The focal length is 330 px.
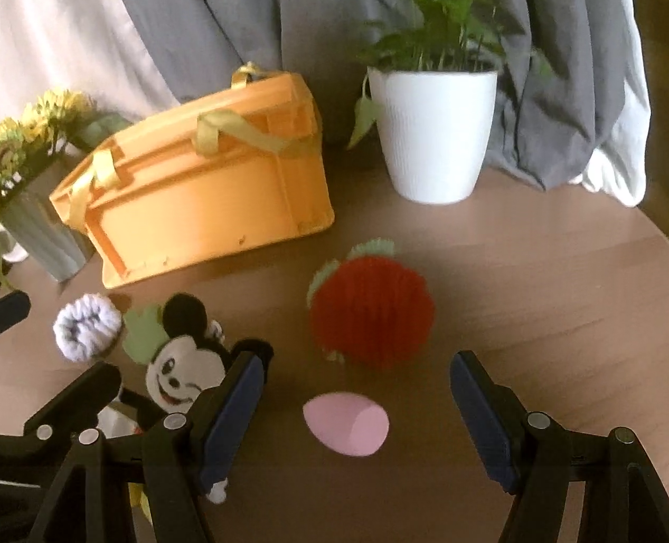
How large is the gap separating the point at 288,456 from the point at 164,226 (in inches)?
9.73

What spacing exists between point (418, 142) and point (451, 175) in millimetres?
55

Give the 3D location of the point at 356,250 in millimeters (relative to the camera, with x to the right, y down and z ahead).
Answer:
(16, -15, 234)

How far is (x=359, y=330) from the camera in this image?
0.19m

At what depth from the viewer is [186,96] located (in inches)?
17.16

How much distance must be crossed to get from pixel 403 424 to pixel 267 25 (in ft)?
1.53

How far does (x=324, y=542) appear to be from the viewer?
13.9cm

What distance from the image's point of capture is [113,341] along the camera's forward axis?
0.27 meters

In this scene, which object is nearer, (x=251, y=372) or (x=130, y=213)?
(x=251, y=372)

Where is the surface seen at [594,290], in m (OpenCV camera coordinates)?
(0.237, 0.018, 0.228)

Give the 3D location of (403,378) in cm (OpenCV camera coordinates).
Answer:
(4.7, 7.4, 21.2)

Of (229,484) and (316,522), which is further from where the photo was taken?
(229,484)

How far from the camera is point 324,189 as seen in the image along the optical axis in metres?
0.33

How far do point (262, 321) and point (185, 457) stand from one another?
0.667 feet

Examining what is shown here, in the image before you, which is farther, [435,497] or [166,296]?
[166,296]

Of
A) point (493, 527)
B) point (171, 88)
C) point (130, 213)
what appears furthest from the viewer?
point (171, 88)

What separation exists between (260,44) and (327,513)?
49.6cm

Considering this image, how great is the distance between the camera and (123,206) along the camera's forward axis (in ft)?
0.89

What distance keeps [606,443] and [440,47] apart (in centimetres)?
31.4

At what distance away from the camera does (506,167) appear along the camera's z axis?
37.8 centimetres

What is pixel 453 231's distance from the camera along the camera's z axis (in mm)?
313

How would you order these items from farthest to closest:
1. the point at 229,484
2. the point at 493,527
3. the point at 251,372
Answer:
the point at 229,484 → the point at 493,527 → the point at 251,372

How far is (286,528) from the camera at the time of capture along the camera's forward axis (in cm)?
14.8
